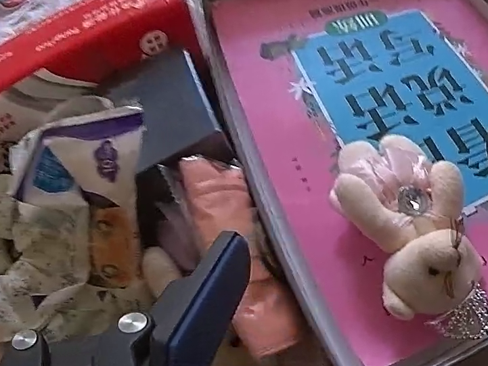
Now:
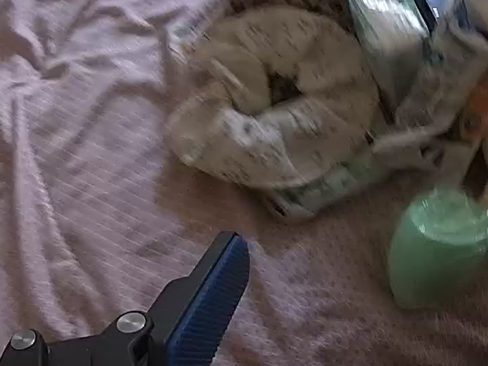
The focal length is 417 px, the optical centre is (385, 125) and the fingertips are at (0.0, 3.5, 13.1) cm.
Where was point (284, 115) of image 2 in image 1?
[5, 277]
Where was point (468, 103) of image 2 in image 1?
[92, 257]
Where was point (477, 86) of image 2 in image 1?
[90, 241]
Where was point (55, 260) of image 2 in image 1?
out of view
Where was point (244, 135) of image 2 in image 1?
out of view
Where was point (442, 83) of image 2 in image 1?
[69, 241]
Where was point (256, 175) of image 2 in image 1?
out of view
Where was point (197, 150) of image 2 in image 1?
out of view
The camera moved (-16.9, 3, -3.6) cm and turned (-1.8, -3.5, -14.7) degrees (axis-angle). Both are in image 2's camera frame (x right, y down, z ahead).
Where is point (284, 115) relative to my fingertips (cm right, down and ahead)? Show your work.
Same point in image 1: (5, 277)
Lens distortion: too large to triangulate
Depth ≈ 19.7 cm
Right of the camera = (x − centre x) × depth / focal length = (284 − 385) × 19.7 / 417 = -4.8 cm
Down from the camera = (y − centre y) × depth / focal length = (115 − 125) × 19.7 / 417 = -0.5 cm
From the fingertips = (right, down, depth) − fingertips = (-4.8, -0.5, 19.7) − (0.0, 3.5, 13.1) = (-4.8, -4.0, 6.6) cm
Is that point where the fingertips would close? no
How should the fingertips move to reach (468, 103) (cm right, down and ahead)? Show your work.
Same point in image 1: (92, 257)
Lens distortion: too large to triangulate
Depth ≈ 18.9 cm
Right of the camera = (x − centre x) × depth / focal length = (468 − 385) × 18.9 / 417 = 3.8 cm
Down from the camera = (y − centre y) × depth / focal length = (103 − 125) × 18.9 / 417 = -1.0 cm
From the fingertips = (right, down, depth) − fingertips = (3.8, -1.0, 18.9) − (0.0, 3.5, 13.1) = (3.8, -4.5, 5.8) cm
Is that point where the fingertips would close? no
